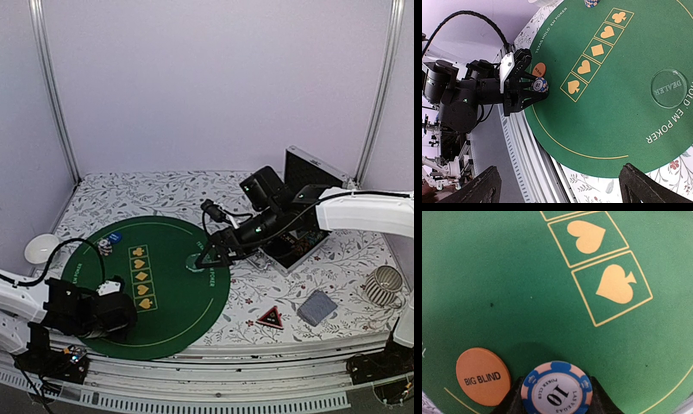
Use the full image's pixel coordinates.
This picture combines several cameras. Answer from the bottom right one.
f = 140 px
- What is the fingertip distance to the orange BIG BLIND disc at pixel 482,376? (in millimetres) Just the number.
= 55
